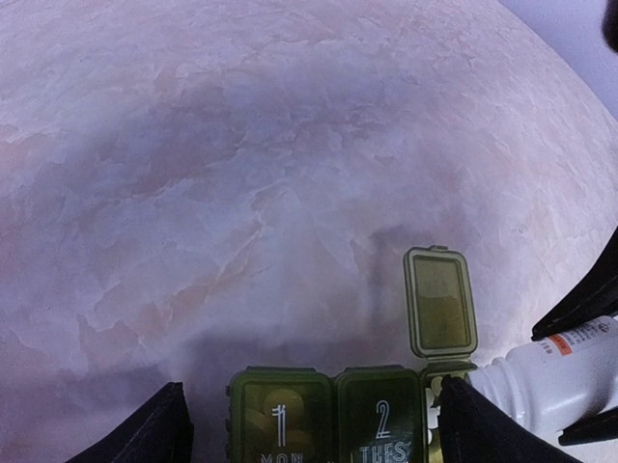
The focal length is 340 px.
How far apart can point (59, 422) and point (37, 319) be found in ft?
0.12

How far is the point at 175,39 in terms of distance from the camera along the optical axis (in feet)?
0.57

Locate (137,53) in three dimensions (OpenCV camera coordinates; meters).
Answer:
(-0.100, -0.103, 0.161)

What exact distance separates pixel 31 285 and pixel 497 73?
0.36m

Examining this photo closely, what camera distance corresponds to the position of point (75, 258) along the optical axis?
0.354 feet

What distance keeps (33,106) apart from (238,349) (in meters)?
0.16

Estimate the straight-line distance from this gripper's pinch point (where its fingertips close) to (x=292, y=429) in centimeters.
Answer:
1.5

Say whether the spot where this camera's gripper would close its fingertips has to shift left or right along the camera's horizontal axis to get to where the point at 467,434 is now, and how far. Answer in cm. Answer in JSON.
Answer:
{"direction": "right", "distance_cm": 4.0}

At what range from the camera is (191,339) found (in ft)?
0.35

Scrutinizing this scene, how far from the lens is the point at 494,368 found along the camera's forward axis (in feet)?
0.27

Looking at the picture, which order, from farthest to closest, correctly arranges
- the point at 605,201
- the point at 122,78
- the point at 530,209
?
the point at 605,201
the point at 530,209
the point at 122,78

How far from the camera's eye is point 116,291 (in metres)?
0.11

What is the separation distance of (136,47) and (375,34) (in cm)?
17.0

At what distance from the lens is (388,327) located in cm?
12.8

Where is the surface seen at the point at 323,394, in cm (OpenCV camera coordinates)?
(0.4, 4.5, 8.8)

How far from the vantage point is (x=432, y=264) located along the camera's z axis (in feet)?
0.40

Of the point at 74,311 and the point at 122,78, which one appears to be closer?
the point at 74,311

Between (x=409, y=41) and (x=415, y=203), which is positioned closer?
(x=415, y=203)

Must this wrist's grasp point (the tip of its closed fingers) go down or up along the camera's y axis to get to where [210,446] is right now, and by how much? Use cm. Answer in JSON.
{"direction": "down", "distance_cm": 2.0}

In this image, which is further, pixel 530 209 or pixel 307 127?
pixel 530 209

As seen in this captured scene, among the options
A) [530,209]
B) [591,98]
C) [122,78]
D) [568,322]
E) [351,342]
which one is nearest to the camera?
[568,322]

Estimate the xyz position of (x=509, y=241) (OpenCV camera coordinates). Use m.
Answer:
(0.110, 0.005, 0.166)

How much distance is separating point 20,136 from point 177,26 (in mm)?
118

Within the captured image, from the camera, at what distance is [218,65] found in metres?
0.17

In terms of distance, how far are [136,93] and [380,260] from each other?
144 mm

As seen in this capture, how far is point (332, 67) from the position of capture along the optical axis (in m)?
0.19

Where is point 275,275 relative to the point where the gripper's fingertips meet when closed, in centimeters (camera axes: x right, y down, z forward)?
(-1.4, -3.5, 3.2)
